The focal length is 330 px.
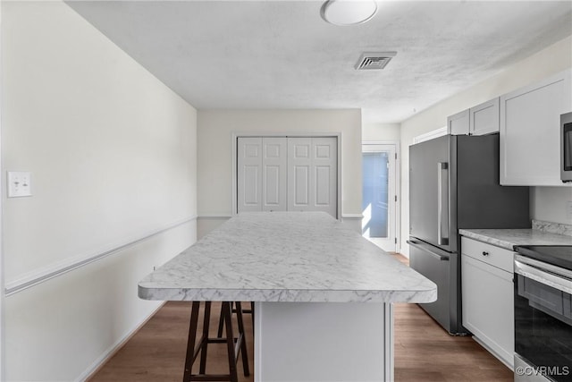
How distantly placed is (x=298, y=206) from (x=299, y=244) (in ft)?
10.7

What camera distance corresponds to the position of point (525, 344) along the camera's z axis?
6.57 feet

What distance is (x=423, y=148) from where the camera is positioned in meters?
3.36

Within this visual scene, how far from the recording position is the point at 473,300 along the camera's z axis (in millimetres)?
2664

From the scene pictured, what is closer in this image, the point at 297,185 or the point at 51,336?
the point at 51,336

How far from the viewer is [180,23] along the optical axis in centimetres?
219

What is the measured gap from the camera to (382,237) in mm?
6047

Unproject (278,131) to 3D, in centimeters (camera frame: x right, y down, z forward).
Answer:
(-11, -88, 482)

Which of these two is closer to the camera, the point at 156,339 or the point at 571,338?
the point at 571,338

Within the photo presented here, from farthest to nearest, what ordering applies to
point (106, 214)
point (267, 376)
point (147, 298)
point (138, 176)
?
point (138, 176)
point (106, 214)
point (267, 376)
point (147, 298)

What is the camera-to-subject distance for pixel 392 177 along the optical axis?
19.5 feet

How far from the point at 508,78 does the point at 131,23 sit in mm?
3239

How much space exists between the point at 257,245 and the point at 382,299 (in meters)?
0.81

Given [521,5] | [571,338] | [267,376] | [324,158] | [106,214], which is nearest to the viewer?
[267,376]

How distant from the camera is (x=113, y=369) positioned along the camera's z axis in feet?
7.62

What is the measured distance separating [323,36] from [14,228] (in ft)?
7.20

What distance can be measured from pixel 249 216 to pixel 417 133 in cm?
336

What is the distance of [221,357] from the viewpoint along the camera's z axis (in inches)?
97.3

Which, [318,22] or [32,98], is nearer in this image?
[32,98]

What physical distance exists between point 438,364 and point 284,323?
187 centimetres

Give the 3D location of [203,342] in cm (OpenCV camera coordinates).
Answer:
(-50, 92, 200)

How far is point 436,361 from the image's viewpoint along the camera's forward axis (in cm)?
244

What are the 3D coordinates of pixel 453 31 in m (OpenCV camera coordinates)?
(1.18, -1.12, 2.30)
